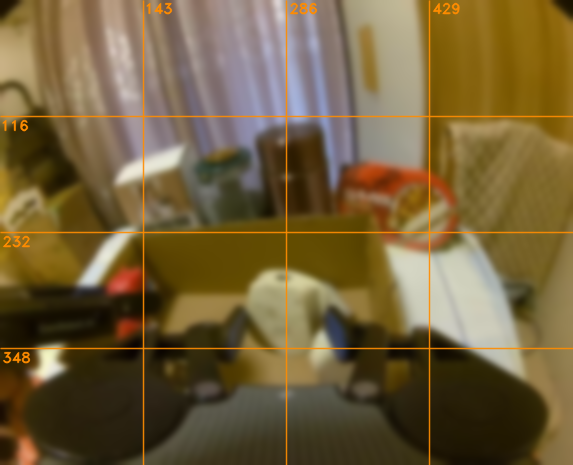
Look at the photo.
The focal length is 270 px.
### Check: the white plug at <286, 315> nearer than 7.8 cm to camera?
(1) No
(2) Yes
(1)

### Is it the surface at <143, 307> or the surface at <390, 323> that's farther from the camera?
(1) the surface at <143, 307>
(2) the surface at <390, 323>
(2)

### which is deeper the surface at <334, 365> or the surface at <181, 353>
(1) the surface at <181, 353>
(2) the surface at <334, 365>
(2)

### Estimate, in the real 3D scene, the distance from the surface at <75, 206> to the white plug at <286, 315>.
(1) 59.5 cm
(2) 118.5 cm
(2)

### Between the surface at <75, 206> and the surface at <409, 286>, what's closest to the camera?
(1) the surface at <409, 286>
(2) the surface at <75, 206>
(1)

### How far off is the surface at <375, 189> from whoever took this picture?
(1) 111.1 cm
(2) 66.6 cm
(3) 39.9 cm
(3)

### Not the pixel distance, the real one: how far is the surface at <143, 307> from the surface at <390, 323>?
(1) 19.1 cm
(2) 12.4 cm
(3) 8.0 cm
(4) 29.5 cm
(1)

